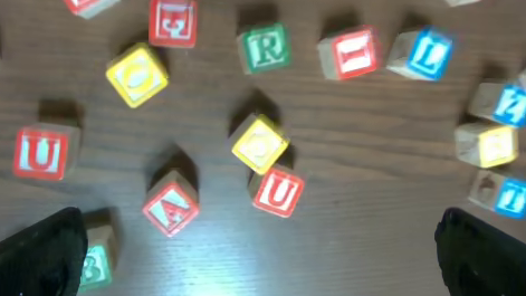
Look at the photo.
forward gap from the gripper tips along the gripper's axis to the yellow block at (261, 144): 149 millimeters
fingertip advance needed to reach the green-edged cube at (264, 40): 174 millimeters
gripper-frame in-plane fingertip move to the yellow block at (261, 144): right by 3 millimeters, down by 70 millimeters
